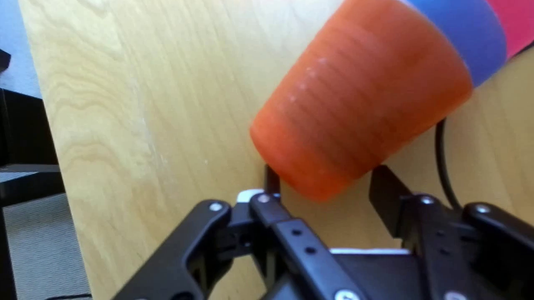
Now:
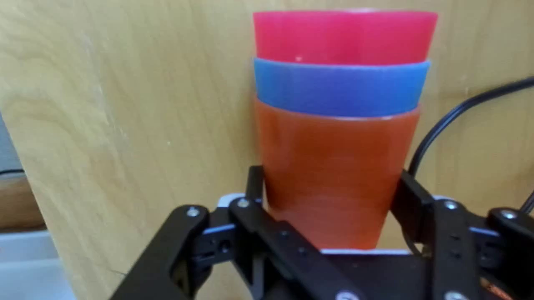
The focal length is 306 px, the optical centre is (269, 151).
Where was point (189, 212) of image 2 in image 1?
on the gripper
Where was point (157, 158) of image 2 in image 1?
[195, 180]
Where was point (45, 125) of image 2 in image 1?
[94, 164]
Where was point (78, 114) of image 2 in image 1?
[123, 149]
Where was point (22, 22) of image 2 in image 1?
[84, 79]
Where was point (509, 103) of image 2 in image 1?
out of view
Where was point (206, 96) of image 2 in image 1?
[238, 109]
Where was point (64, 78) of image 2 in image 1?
[113, 118]
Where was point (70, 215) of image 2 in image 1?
[110, 259]
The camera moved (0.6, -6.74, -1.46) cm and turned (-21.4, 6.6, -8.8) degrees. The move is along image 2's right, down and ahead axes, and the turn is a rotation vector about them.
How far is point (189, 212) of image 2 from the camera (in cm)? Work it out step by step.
In image 1: it moves with the camera, so can't triangulate
Estimated depth ≈ 11.2 cm
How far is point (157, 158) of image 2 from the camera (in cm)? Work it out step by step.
In image 1: (195, 180)
Lens distortion: small
Corrected for the turn = (195, 180) rotated by (21.4, -6.6, 8.8) degrees = (157, 47)
Parallax in y = 47 − 158 = -111 px
Pixels from centre = 47 − 151 = -104 px
Depth = (focal length × move down − pixels from centre × move ahead) / parallax = (306 × (-6.74) − (-104) × (-1.46)) / (-111) = (-2062.44 − 151.84) / (-111) = -2214.28 / (-111) = 19.9 cm
